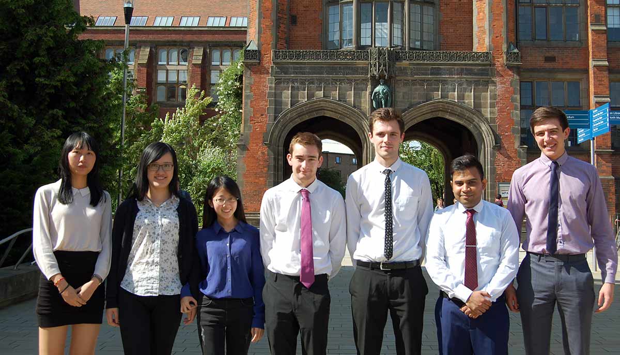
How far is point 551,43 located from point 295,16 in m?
9.83

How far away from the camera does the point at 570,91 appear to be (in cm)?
2094

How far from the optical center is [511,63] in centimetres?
1908

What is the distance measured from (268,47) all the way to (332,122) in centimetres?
511

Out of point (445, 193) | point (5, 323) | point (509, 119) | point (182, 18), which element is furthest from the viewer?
point (182, 18)

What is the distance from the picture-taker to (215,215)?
4219 mm

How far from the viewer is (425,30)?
20.5m

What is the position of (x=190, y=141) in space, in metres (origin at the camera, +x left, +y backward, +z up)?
(7.37, -33.34, 2.21)

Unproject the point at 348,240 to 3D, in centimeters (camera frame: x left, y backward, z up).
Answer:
(-29, -415, -48)

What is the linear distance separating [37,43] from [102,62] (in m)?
1.59

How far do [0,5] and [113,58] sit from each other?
316 cm

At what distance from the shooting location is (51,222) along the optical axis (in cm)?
390

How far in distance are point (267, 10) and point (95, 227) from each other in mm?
17064

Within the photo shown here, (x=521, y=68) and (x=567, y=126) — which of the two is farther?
(x=521, y=68)

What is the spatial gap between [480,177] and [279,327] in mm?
1831

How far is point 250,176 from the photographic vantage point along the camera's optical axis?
19109 millimetres

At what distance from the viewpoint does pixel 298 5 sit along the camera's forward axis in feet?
67.4

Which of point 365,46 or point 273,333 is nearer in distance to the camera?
point 273,333

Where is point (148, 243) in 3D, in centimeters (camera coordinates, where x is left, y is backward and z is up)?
(117, -391, -48)

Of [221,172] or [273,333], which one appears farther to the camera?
[221,172]

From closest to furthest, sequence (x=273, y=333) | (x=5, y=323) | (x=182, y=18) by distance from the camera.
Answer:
(x=273, y=333) < (x=5, y=323) < (x=182, y=18)

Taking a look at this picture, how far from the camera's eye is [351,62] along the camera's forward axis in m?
19.1

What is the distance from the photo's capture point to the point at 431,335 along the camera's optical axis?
21.7 ft
